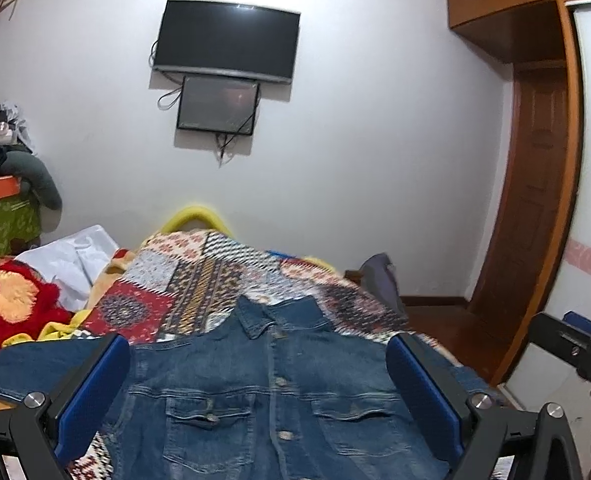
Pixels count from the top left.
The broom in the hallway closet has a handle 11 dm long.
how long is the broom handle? The broom handle is 11 dm long.
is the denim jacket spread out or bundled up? spread out flat
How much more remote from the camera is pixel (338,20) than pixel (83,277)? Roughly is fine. 0.7 meters
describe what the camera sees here A denim jacket is laid out on a bed with a patchwork cover, with gripper fingers on both sides, a plush toy at left, dark screens on the wall and a brown door at right.
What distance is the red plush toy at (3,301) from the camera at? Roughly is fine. 0.4 meters
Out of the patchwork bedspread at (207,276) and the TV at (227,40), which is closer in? The patchwork bedspread
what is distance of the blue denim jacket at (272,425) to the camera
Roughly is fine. 0.4 meters
